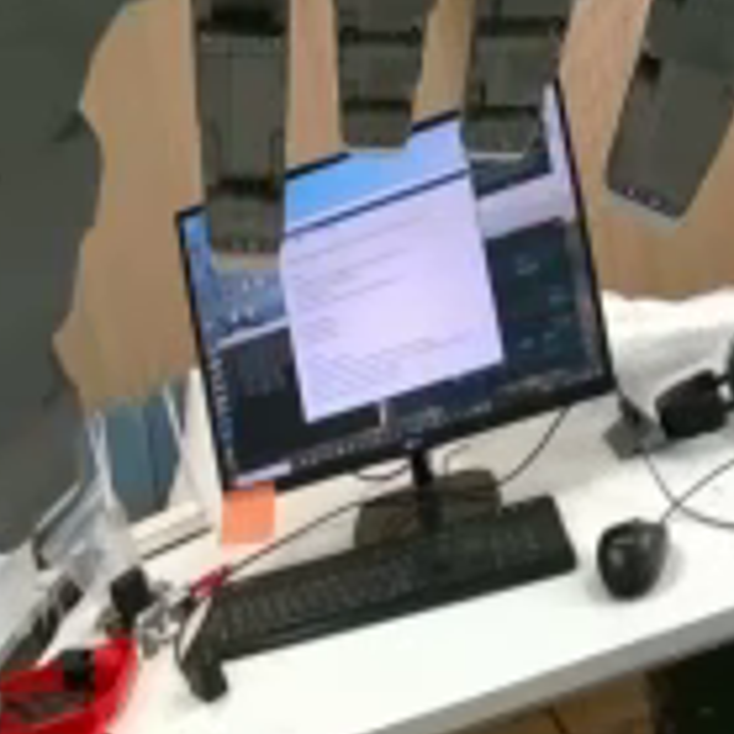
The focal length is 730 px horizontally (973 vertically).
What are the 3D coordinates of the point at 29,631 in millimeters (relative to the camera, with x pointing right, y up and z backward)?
(-542, -319, -1130)

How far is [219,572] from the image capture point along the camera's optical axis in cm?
102.7

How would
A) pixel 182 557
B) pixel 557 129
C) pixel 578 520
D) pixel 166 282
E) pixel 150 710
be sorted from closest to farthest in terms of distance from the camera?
pixel 150 710
pixel 578 520
pixel 557 129
pixel 182 557
pixel 166 282

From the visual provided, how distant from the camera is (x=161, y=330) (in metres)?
2.73

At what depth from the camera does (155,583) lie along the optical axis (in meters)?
1.06

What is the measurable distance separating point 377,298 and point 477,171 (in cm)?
18.3

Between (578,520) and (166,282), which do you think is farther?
(166,282)

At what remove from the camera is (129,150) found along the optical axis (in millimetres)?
2675

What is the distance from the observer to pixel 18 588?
1.16 metres

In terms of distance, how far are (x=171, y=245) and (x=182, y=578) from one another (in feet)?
5.84

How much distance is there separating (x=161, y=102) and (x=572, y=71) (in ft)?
4.80

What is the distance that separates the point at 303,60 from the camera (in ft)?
8.73

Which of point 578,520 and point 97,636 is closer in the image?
point 578,520

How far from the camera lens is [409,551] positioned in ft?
2.88

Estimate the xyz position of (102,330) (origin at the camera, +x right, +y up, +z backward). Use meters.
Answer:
(-1.006, 0.105, -2.725)

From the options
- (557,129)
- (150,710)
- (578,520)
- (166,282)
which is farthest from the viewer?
(166,282)

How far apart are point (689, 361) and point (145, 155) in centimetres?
215.8

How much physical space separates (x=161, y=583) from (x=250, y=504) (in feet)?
0.65

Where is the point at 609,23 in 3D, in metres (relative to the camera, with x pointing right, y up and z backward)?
(0.810, 0.864, -2.458)

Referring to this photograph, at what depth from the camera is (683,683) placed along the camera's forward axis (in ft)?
3.35

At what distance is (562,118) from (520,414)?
29.8cm

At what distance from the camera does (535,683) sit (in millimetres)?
622
